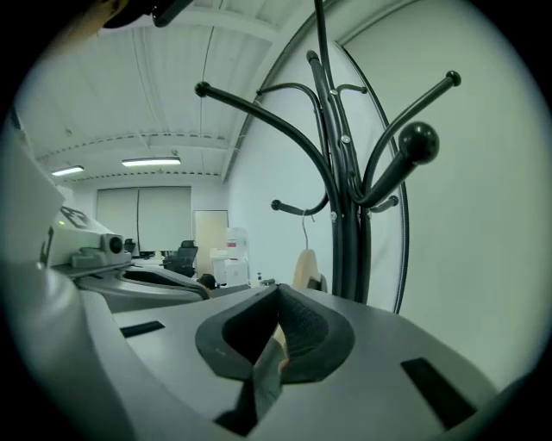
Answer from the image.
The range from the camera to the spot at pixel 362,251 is 15 cm.
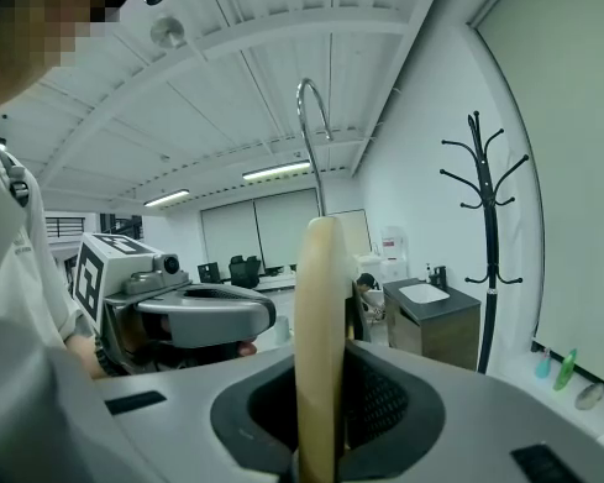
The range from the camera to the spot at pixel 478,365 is 58 cm.
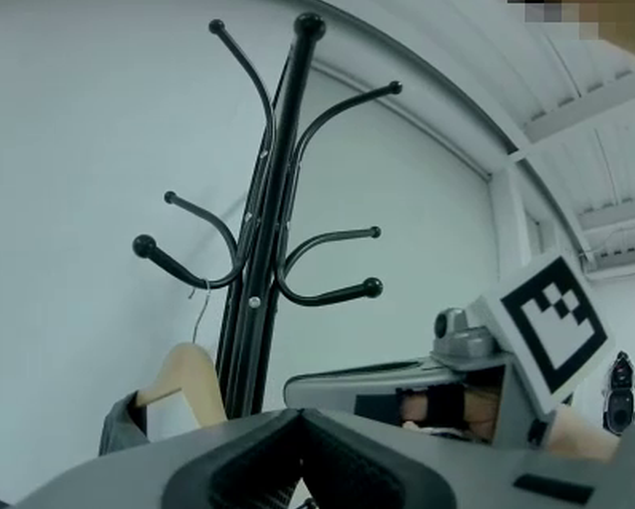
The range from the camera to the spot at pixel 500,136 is 152 cm.
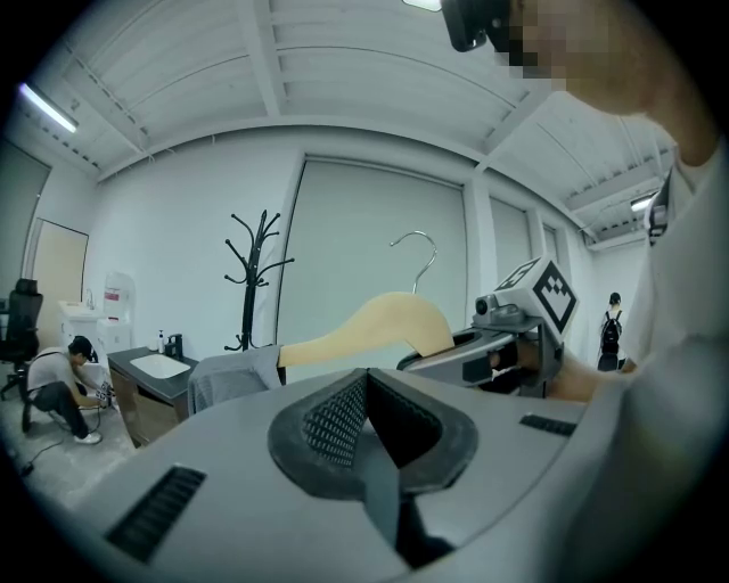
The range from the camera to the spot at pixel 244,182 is 106 cm.
